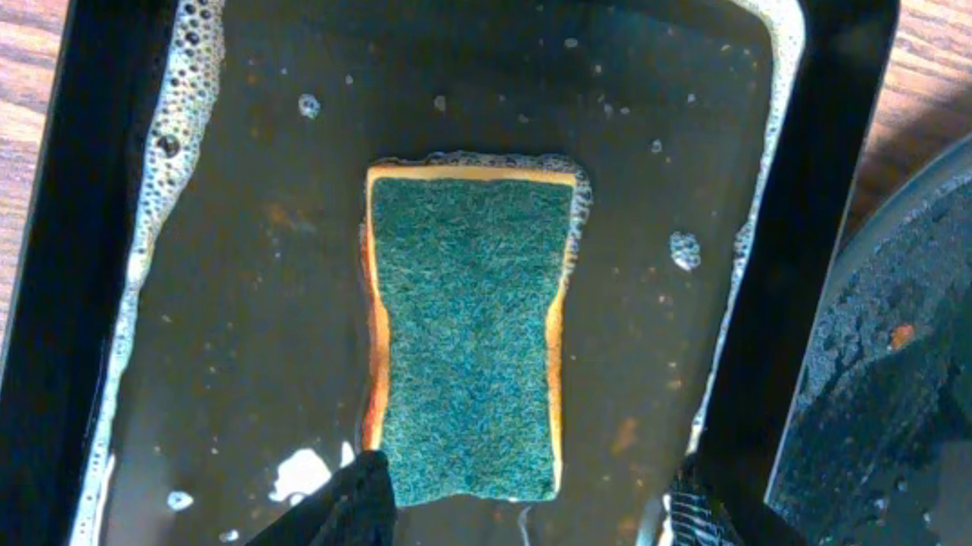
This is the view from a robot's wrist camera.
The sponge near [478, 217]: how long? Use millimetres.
I make the sponge near [478, 217] about 95mm.
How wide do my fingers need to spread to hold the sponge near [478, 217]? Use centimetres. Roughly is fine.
About 5cm.
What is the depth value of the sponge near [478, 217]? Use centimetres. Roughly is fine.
It's roughly 15cm from the lens.
